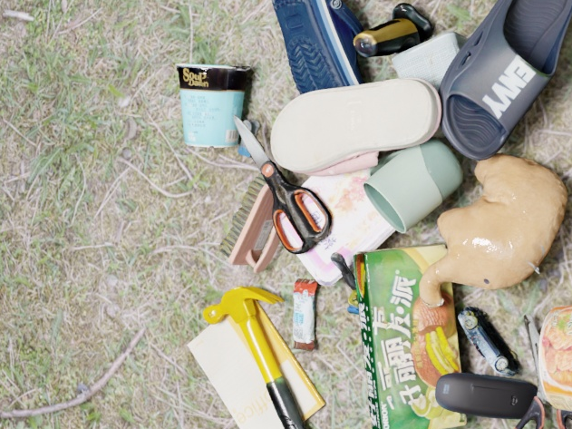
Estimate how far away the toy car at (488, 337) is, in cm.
107.0
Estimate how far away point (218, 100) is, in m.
1.174
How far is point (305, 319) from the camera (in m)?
1.185
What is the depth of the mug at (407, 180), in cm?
105.7
